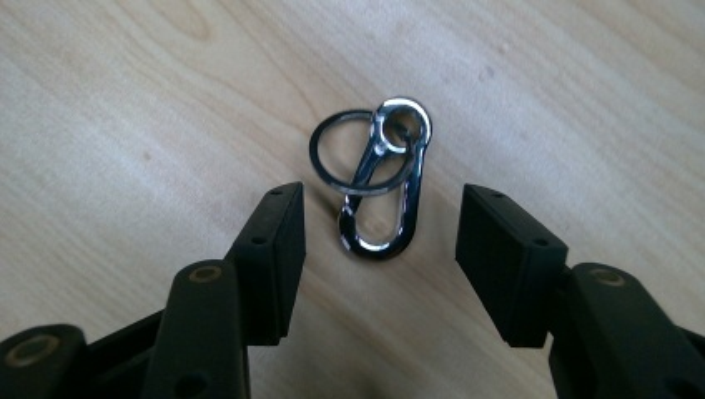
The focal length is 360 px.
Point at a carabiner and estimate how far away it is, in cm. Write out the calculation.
Position in the image: (398, 107)
Endpoints: (362, 110), (401, 249)
Span in the image = √((401 − 362)² + (249 − 110)²) = 144 px
True span ≈ 4.4 cm
Distance = focal length × true span / span in the image = 360 × 4.4 / 144 = 11.0 cm
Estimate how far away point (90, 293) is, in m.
0.110
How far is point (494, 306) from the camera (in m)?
0.080
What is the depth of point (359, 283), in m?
0.113
